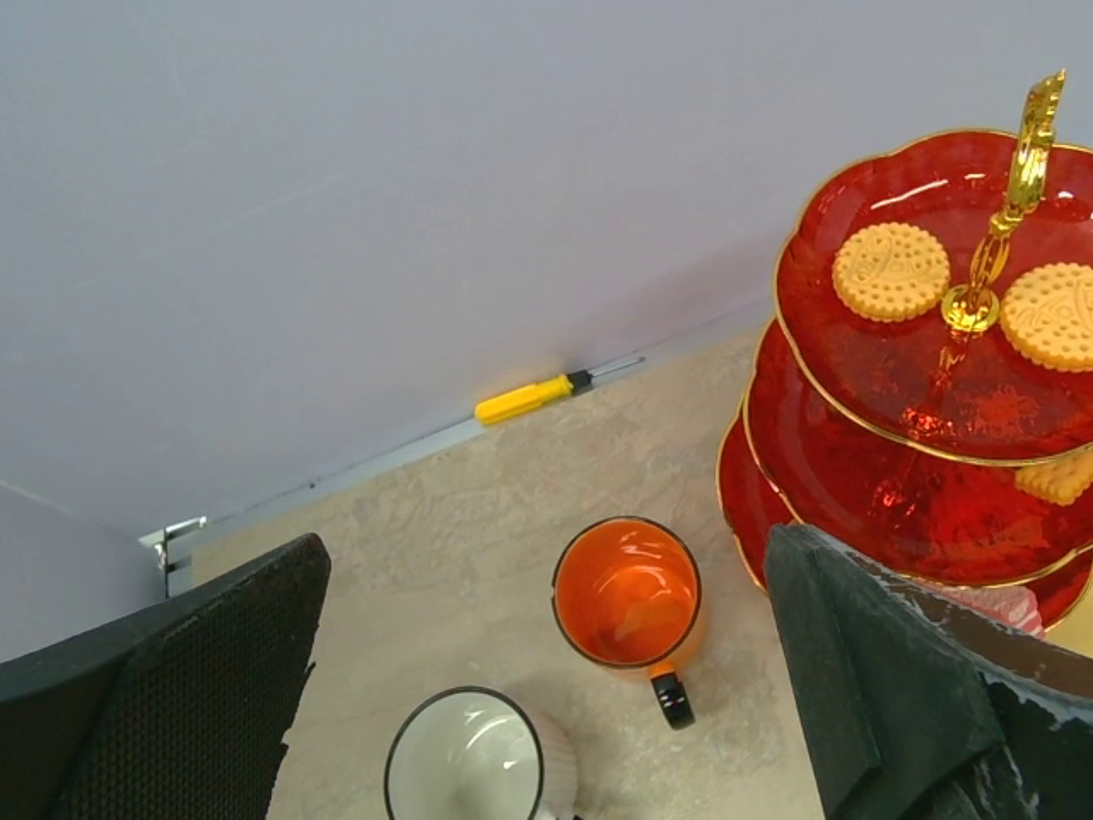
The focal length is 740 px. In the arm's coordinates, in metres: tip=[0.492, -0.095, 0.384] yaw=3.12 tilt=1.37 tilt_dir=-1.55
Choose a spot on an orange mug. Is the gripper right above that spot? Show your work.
Orange mug: at (629, 576)
Going straight down, the gripper lands at: (702, 750)
Gap right in the image ≈ -0.039 m
Gap up in the image ≈ 0.106 m
Image right, in the arm's axes = (cos(yaw), sin(yaw)) = (cos(3.12), sin(3.12)) = (-1.000, 0.022)
Image up, in the arm's axes = (-sin(yaw), cos(yaw)) = (-0.022, -1.000)
Move = gap right · image right + gap up · image up = -0.039 · (-1.000, 0.022) + 0.106 · (-0.022, -1.000) = (0.037, -0.107) m
Goal = tip + move = (0.492, -0.095) + (0.037, -0.107) = (0.529, -0.202) m
Length of the move = √(0.037² + (-0.107)²) = 0.113 m
Lined up (within 0.02 m)? 0.113 ≥ 0.02, so no
